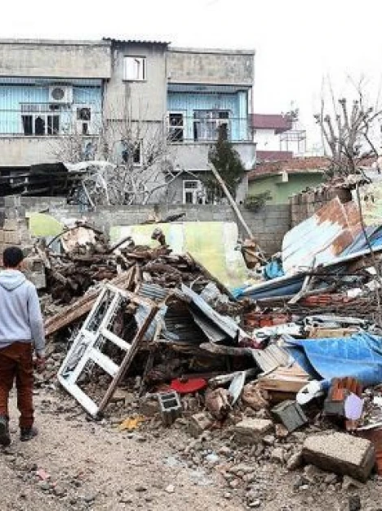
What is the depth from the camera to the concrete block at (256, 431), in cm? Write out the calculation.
Edge pixels: (232, 429), (273, 431)
Physical size across the view ≈ 33.0 cm
Size in pixels = √((273 - 232)² + (431 - 429)²) = 41 px
Focal length ≈ 700 px
Distance from the camera = focal length · physical size / size in pixels = 700 · 33.0 / 41 = 563.4 cm
